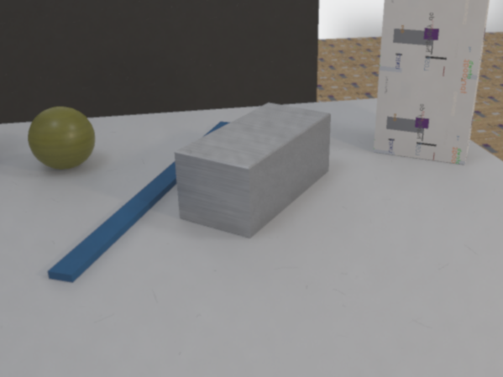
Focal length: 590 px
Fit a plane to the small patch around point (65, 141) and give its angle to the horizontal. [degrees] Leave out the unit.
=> 77
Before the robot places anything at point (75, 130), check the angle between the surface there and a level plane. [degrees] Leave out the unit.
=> 62
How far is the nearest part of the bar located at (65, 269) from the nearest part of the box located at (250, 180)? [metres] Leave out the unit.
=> 0.023
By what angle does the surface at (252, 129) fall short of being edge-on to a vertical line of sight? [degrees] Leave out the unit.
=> 90
